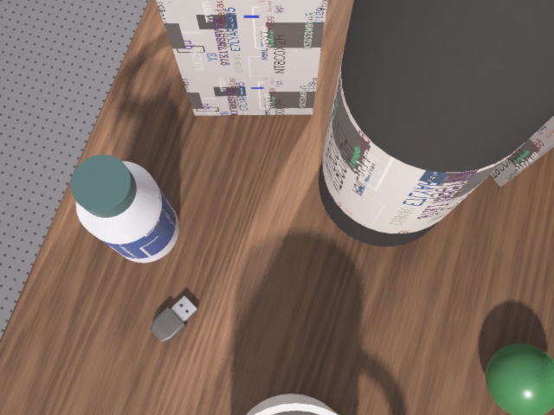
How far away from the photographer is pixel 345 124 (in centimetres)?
26.8

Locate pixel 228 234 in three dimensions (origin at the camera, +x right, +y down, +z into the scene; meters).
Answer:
(-0.032, 0.018, 0.399)

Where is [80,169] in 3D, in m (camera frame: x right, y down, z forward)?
(-0.099, -0.019, 0.303)

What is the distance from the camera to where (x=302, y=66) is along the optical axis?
0.35 metres

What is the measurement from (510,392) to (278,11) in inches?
9.57

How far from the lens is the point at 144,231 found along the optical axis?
13.00 inches

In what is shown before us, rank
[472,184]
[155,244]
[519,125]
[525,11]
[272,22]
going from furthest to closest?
[155,244]
[272,22]
[472,184]
[519,125]
[525,11]

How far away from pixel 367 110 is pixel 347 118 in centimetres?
2.9

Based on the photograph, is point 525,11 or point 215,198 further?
point 215,198

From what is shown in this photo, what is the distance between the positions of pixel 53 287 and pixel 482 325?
10.91 inches

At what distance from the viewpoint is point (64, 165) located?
125.3 centimetres

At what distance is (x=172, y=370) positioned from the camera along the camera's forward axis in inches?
14.84

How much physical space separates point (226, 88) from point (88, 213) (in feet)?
0.40

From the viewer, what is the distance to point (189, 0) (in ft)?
0.95

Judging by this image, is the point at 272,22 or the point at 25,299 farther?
the point at 25,299

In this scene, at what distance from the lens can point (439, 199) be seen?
0.29 m

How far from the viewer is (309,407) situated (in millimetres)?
270

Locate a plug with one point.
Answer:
(172,320)
